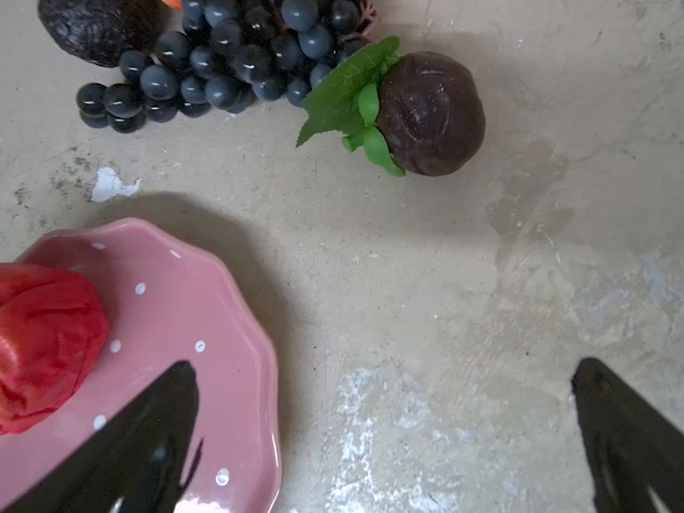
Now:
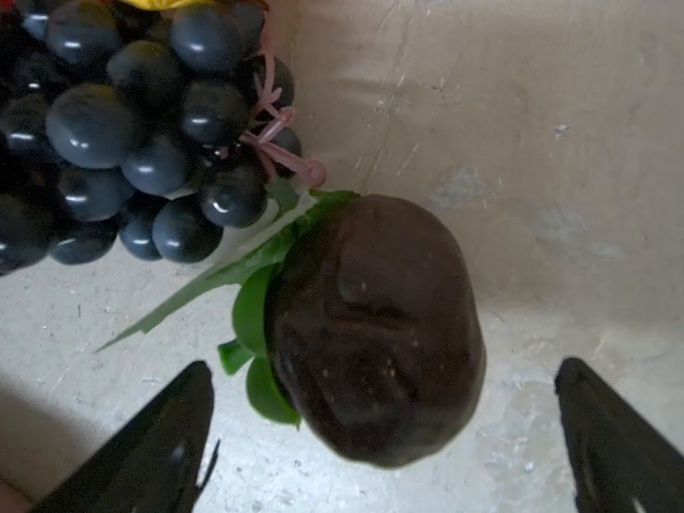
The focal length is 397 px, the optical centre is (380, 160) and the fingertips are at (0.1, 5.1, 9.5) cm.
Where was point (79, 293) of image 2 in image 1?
[243, 148]
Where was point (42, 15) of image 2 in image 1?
out of view
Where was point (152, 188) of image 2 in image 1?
[312, 54]
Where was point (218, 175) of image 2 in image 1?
[346, 45]
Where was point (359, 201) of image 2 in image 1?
[416, 53]
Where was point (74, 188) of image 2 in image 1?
[280, 49]
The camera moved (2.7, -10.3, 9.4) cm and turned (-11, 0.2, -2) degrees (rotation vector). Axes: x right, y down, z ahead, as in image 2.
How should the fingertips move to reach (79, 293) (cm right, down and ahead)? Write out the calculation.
Match in image 1: (243, 148)
Lens distortion: small
With the camera's turn undone = (243, 148) rotated by (11, -0.2, 2) degrees = (240, 65)
Shift in y = 65 − 293 = -228 px
Pixels from centre = 65 − 160 = -95 px
Depth = (focal length × move down − pixels from centre × move ahead) / shift = (397 × (-10.3) − (-95) × 9.4) / (-228) = (-4089.1 − (-893)) / (-228) = -3196.1 / (-228) = 14.0 cm
Right of the camera ≈ -10.7 cm
Down from the camera ≈ 4.4 cm
From the fingertips = (right, down, depth) − fingertips = (-10.7, 4.4, 14.0) − (0.1, 5.1, 9.5) = (-10.8, -0.7, 4.5) cm
Between the fingers? no
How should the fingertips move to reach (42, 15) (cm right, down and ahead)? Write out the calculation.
Match in image 1: out of view, so can't triangulate
Depth ≈ 10.6 cm
Right of the camera ≈ -9.1 cm
Down from the camera ≈ -3.6 cm
From the fingertips = (right, down, depth) − fingertips = (-9.1, -3.6, 10.6) − (0.1, 5.1, 9.5) = (-9.2, -8.7, 1.1) cm
Between the fingers? no
